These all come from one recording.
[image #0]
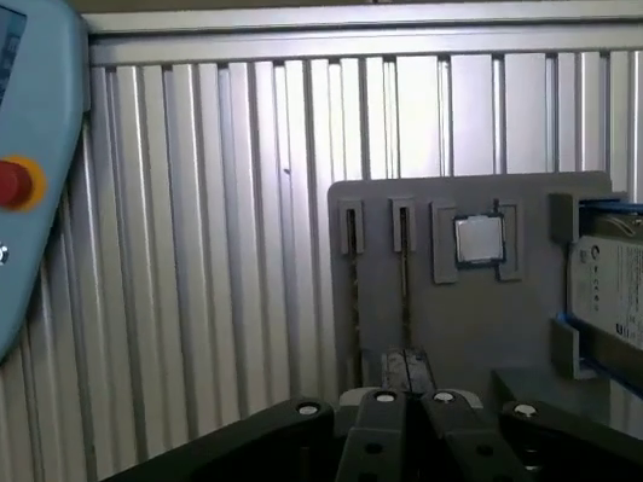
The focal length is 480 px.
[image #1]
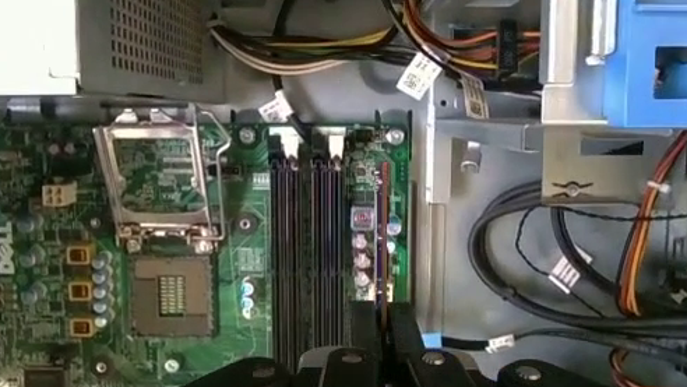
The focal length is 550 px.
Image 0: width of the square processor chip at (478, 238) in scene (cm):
3.3
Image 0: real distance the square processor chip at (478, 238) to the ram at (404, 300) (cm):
6.9
